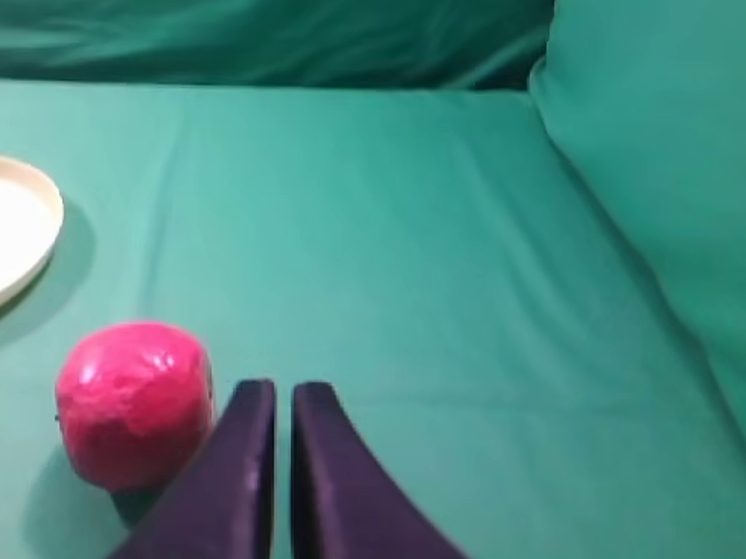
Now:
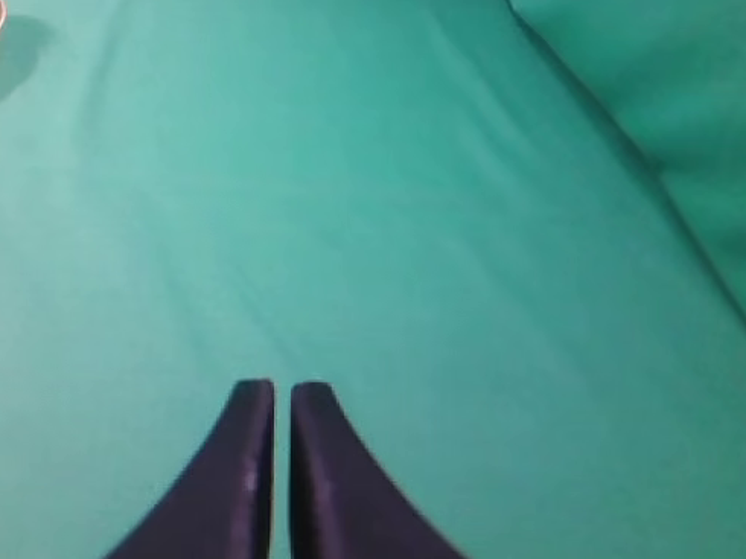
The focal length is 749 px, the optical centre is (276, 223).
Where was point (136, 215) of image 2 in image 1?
hidden
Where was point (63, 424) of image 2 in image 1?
out of view
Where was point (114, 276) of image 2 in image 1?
hidden
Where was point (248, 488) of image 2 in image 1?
on the gripper
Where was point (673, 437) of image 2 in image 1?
out of view
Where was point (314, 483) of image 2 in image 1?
on the gripper
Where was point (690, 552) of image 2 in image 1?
out of view
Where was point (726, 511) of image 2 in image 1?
out of view
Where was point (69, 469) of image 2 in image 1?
out of view
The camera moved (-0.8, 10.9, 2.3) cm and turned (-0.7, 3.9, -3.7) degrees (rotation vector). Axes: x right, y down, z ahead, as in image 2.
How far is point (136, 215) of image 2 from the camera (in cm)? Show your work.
In image 1: hidden, so can't triangulate
Estimated depth ≈ 37.1 cm
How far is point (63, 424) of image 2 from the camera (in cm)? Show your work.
In image 1: out of view, so can't triangulate
Estimated depth ≈ 27.2 cm
